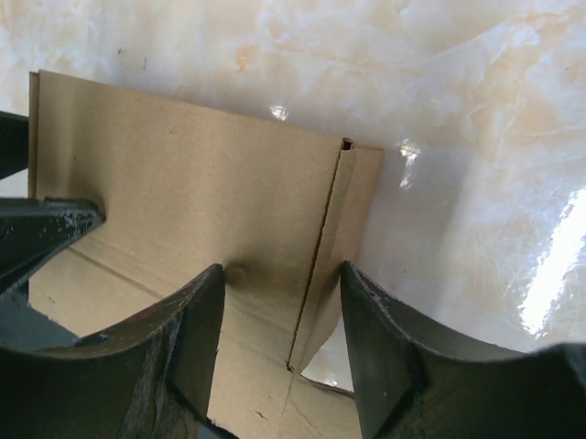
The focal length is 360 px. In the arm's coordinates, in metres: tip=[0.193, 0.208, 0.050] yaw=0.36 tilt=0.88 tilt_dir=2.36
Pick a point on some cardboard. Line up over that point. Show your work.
Cardboard: at (198, 187)
Where the gripper would land: (283, 271)
Error right in the picture ≈ -0.034 m
Error up in the picture ≈ 0.034 m
Picture right, in the arm's axes = (cos(yaw), sin(yaw)) = (cos(0.36), sin(0.36)) = (0.936, 0.352)
Picture up, in the arm's axes = (-sin(yaw), cos(yaw)) = (-0.352, 0.936)
Move = error right × picture right + error up × picture up = -0.034 × (0.936, 0.352) + 0.034 × (-0.352, 0.936) = (-0.044, 0.020) m
New position = tip + move = (0.193, 0.208) + (-0.044, 0.020) = (0.149, 0.228) m
Length of the move = √((-0.044)² + 0.020²) = 0.048 m
Lined up already (within 0.02 m)? 0.048 ≥ 0.02, so no
